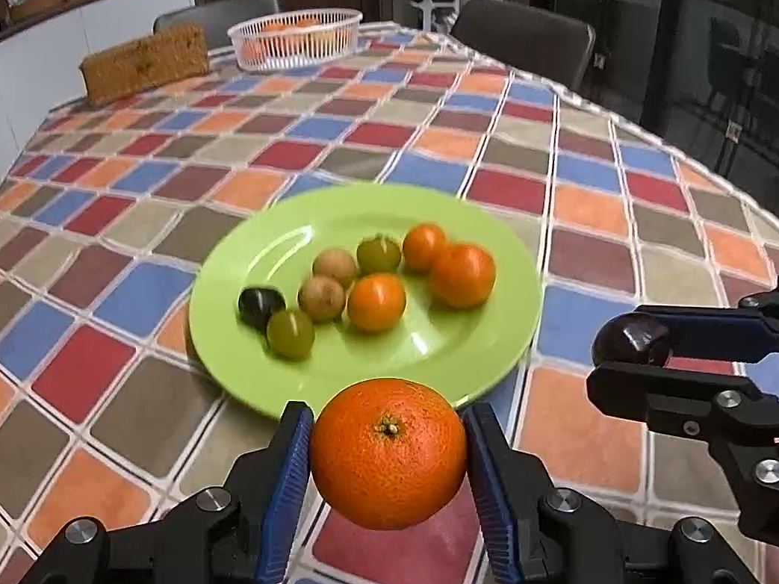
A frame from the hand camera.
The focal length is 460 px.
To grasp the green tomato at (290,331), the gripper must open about three centimetres.
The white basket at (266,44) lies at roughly seventy-three centimetres from the camera.
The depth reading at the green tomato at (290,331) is twenty-four centimetres.
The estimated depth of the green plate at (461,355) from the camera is twenty-four centimetres.
